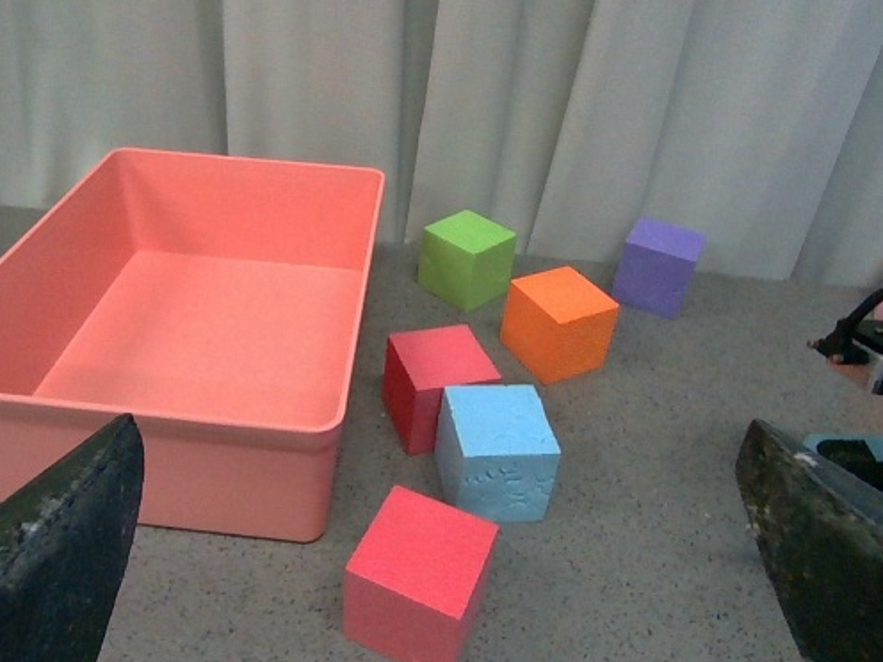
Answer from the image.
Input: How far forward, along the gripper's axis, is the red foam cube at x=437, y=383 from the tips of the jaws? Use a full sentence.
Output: The forward offset of the red foam cube at x=437, y=383 from the gripper's fingertips along the tool axis is 11.4in.
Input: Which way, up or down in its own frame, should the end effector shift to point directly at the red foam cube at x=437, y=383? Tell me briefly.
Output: Go down.
